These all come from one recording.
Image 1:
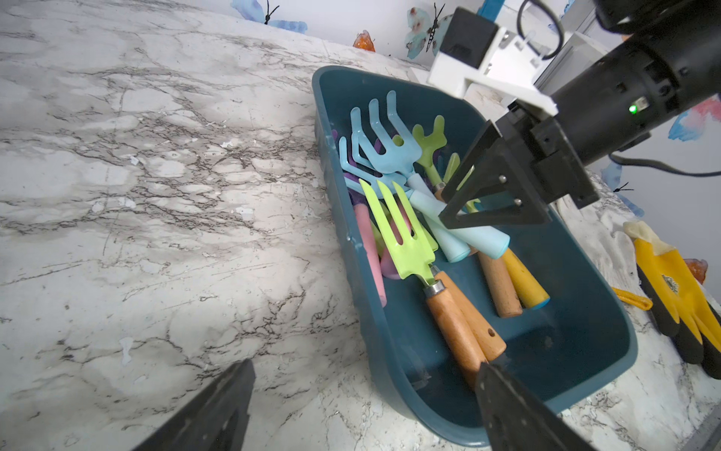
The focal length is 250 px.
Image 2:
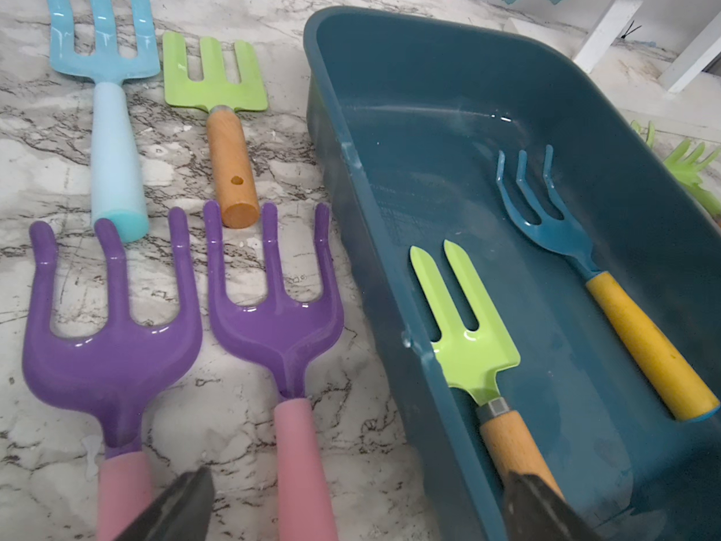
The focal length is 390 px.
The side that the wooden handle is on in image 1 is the right.
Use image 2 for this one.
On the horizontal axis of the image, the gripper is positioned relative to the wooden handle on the right.
